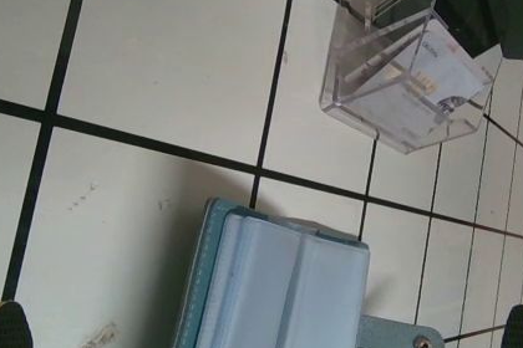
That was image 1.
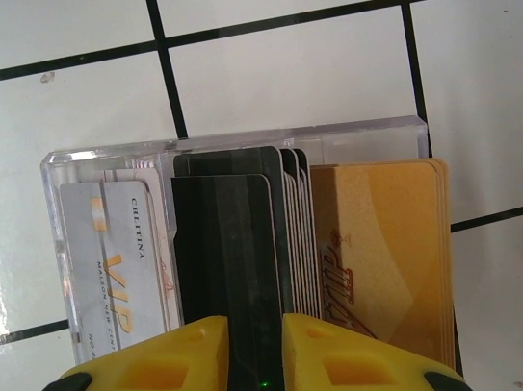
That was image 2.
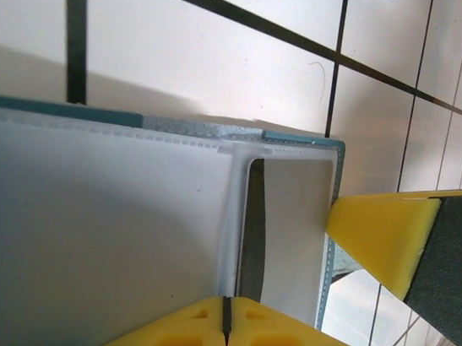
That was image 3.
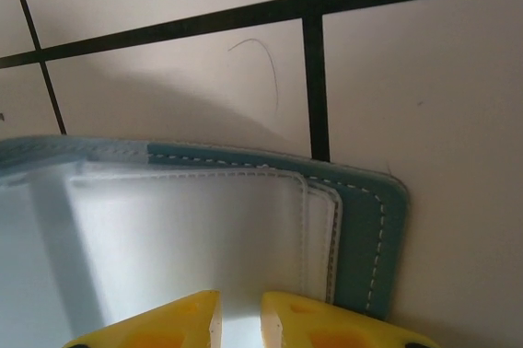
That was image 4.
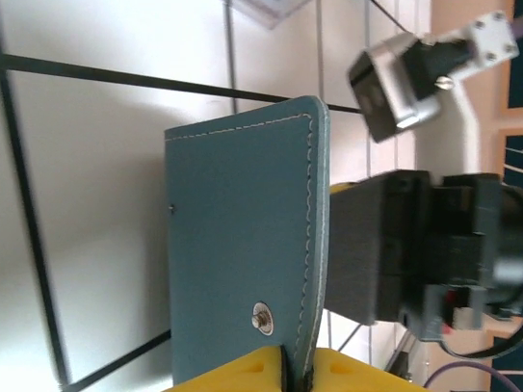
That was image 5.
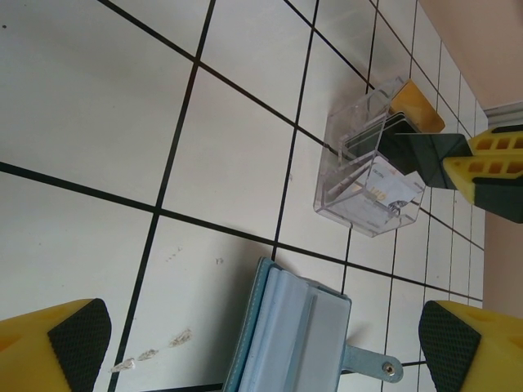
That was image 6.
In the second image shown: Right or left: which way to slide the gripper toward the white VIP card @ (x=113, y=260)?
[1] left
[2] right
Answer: [1]
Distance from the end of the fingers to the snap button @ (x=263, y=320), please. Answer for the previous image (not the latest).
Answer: 0.014 meters
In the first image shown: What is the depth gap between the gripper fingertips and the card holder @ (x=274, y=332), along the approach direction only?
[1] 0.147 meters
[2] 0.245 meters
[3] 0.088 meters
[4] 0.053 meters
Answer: [3]
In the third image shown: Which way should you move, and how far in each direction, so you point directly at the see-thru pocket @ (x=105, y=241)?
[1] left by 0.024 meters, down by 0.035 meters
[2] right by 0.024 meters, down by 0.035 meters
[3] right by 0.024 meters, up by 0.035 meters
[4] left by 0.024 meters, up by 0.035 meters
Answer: [4]
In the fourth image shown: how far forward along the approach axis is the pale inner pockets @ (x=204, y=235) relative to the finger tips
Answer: 0.007 meters
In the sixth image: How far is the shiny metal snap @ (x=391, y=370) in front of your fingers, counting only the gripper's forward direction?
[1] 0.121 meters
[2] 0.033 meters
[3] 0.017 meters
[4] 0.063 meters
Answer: [1]
